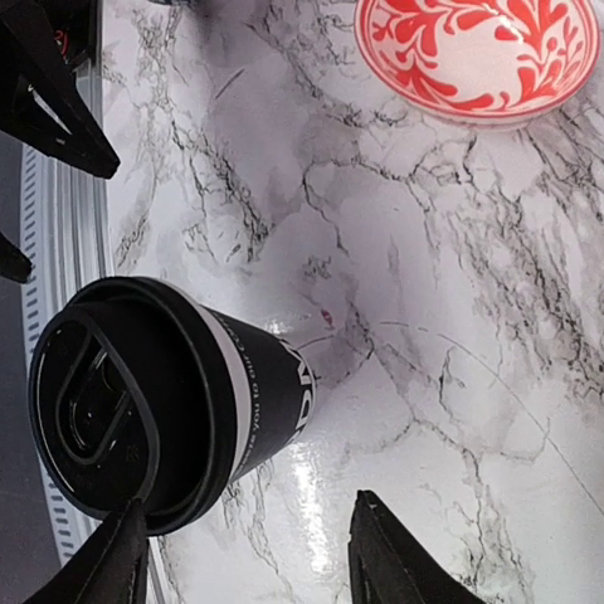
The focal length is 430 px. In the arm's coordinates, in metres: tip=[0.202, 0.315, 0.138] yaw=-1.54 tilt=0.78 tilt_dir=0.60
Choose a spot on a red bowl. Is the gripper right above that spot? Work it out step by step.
Red bowl: at (476, 62)
Spot straight below the gripper: (365, 441)
Offset right in the picture: about 0.083 m
Offset up in the picture: about 0.190 m
Picture right, in the arm's axes = (cos(yaw), sin(yaw)) = (cos(-1.54), sin(-1.54)) = (0.031, -1.000)
Picture up, in the arm's axes = (-sin(yaw), cos(yaw)) = (1.000, 0.031)
Move = offset right * picture right + offset up * picture up = 0.083 * (0.031, -1.000) + 0.190 * (1.000, 0.031) = (0.193, -0.077) m
New position = tip + move = (0.202, 0.315) + (0.193, -0.077) = (0.395, 0.238) m
Distance to move = sqrt(0.193^2 + (-0.077)^2) = 0.208 m
Lined up (within 0.02 m)? 0.208 >= 0.02, so no
